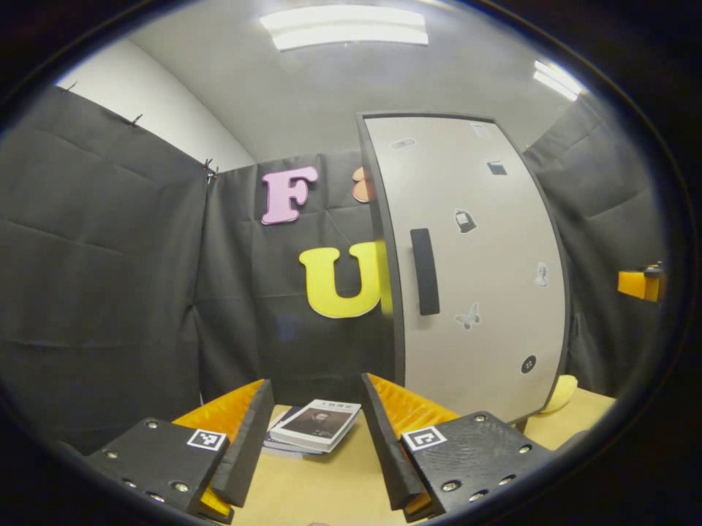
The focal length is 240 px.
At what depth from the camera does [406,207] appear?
0.400m

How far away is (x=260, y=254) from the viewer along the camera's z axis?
1087 mm

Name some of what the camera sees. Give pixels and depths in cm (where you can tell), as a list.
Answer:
- wooden table (316, 489)
- black vertical handle (423, 272): 36.0 cm
- cabinet (477, 263): 36.2 cm

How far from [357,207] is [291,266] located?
45.5 centimetres

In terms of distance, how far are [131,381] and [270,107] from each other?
307.4 cm

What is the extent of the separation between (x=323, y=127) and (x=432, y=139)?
261.5cm

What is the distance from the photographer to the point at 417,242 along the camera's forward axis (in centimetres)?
37.5

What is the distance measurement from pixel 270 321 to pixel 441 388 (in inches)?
33.30

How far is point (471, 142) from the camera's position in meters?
0.429

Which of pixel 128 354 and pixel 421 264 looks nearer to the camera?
pixel 421 264

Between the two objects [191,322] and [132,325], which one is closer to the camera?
[132,325]

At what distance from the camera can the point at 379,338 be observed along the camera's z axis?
3.055 feet

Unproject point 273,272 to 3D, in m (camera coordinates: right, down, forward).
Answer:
(-0.367, 0.049, 1.056)

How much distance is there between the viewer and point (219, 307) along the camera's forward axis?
3.300 feet

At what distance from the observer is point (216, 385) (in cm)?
89.0

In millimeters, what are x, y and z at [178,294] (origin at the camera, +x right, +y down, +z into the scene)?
(-828, 178, 893)

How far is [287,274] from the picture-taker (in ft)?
3.437

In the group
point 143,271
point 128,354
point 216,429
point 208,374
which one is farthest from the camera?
point 208,374
